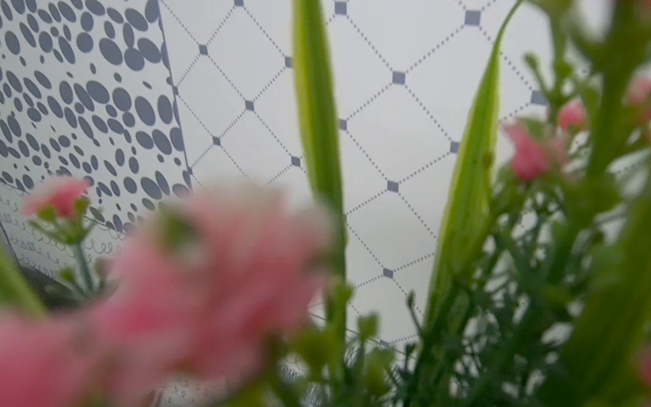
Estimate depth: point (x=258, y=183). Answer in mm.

319 millimetres

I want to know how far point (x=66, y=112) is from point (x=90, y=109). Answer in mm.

36 millimetres

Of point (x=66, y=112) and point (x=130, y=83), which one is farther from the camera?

point (x=66, y=112)

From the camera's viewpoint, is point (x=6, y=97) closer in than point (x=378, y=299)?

no

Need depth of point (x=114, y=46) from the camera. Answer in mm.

349 millimetres

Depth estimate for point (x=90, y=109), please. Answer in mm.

398 millimetres

